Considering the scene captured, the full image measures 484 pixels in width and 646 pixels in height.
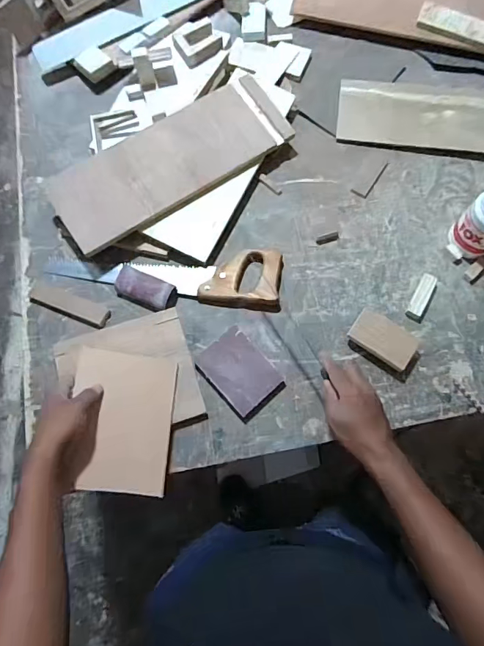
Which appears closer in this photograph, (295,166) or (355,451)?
(355,451)

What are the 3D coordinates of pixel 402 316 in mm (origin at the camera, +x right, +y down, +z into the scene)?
(278, -12, 722)

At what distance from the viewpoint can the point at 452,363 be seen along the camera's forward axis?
69.8 cm

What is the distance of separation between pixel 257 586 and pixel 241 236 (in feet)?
1.791

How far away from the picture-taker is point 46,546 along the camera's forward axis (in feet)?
1.561

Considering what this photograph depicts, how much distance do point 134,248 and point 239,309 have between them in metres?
0.216

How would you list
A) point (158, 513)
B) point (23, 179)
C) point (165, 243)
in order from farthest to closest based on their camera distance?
point (158, 513)
point (23, 179)
point (165, 243)

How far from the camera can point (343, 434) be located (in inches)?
21.62

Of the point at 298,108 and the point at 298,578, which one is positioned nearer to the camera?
the point at 298,578

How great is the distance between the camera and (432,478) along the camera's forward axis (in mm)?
1431

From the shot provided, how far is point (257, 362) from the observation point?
26.96 inches

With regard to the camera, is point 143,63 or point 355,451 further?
point 143,63

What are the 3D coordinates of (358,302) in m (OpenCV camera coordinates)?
(0.206, -0.037, 0.736)

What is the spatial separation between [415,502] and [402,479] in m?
0.027

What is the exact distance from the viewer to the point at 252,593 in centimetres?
50.3

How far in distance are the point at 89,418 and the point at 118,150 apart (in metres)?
0.480

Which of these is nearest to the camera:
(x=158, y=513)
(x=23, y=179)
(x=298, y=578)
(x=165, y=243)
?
(x=298, y=578)

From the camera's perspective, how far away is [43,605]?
0.439 m

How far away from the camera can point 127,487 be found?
60.8 centimetres

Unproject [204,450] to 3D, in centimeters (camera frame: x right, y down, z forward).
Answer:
(-5.9, 20.1, 66.1)

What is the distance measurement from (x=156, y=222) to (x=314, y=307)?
1.020 ft

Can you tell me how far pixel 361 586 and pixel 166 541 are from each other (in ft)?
3.142

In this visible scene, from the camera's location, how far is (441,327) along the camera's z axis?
719 mm
